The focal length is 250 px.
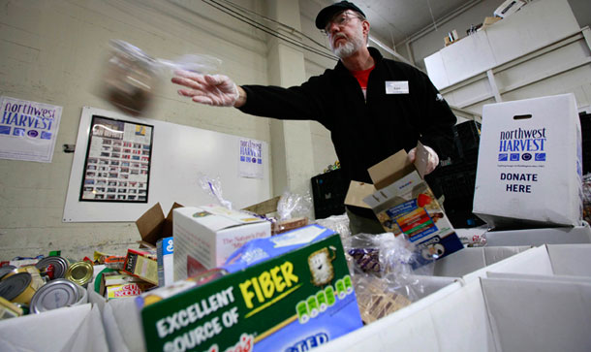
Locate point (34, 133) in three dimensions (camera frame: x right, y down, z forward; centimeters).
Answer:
(-209, -34, 203)

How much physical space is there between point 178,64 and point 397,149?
106 cm

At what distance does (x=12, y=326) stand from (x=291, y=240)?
65 centimetres

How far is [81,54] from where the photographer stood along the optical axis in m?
2.37

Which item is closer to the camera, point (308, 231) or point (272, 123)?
point (308, 231)

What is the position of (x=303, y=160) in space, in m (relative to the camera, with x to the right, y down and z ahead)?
(0.11, -0.20, 3.28)

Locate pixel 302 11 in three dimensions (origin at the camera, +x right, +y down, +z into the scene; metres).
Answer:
(0.13, -2.84, 4.36)

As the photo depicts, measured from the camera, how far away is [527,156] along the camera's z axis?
0.93 m

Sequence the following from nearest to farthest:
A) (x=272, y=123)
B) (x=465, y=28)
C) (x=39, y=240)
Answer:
(x=39, y=240), (x=272, y=123), (x=465, y=28)

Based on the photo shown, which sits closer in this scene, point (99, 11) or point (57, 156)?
point (57, 156)

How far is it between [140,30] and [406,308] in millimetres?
3500

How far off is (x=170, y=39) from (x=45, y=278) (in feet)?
9.18

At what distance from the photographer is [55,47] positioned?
2258mm

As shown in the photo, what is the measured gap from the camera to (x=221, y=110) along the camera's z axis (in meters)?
3.10

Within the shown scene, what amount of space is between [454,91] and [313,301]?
4696 mm

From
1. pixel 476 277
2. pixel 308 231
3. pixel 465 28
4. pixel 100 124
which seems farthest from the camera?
pixel 465 28

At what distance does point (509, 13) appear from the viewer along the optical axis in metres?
3.69

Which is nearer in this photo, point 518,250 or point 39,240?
point 518,250

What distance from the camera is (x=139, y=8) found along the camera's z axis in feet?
9.11

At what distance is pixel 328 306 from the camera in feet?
1.06

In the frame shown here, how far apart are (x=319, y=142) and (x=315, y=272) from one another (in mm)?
3673

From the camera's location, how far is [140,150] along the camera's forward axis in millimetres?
2443

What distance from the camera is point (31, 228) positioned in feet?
6.31
